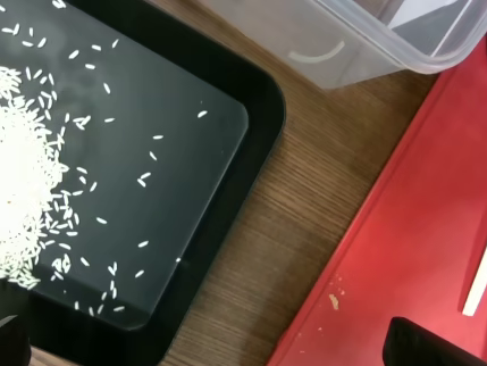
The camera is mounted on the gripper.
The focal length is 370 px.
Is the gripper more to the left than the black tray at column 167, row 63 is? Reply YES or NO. NO
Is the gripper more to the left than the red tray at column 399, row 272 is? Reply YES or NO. YES
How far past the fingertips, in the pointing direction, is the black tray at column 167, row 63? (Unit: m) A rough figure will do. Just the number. 0.17
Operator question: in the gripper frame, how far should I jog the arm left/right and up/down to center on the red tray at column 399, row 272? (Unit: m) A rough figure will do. right 0.14, down 0.09
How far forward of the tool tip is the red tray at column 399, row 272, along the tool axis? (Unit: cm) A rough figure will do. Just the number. 15
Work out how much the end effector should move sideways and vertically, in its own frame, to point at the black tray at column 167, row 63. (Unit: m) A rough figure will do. left 0.03, up 0.05
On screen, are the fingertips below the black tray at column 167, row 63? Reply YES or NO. YES
